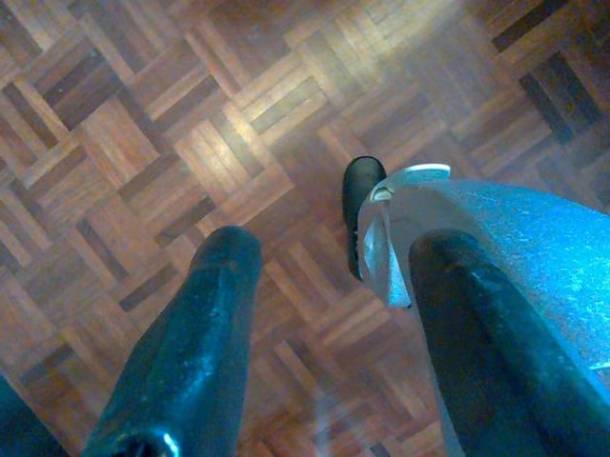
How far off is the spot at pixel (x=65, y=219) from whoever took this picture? Its depth is about 667 millimeters.
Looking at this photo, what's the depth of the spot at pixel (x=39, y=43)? Maybe 624 millimeters.
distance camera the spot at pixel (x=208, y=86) Close to 625 millimeters.
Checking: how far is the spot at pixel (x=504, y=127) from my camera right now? The camera is 617 millimeters from the spot at pixel (x=504, y=127).
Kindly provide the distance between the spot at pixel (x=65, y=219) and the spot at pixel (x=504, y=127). Looks like 758 millimeters.
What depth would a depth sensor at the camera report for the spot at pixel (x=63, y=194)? Around 660 millimeters.
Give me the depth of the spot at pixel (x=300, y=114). It's about 622 millimeters away.
